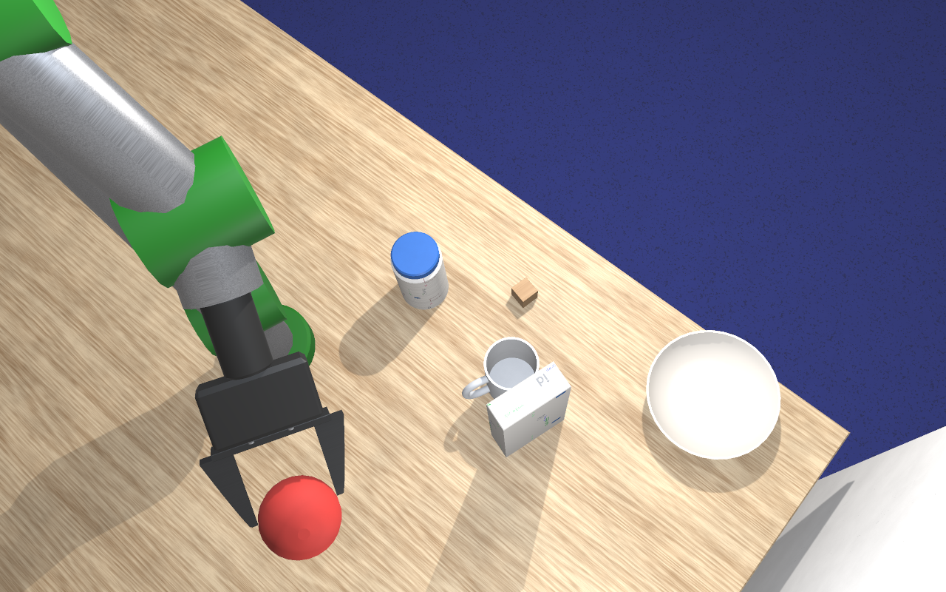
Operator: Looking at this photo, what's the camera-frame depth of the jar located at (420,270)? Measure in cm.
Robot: 106.2 centimetres.
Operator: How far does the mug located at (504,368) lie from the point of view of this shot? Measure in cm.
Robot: Close to 114.0 centimetres.
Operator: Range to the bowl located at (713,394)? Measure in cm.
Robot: That's 111.2 centimetres.
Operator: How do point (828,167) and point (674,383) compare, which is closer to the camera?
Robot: That's point (674,383).
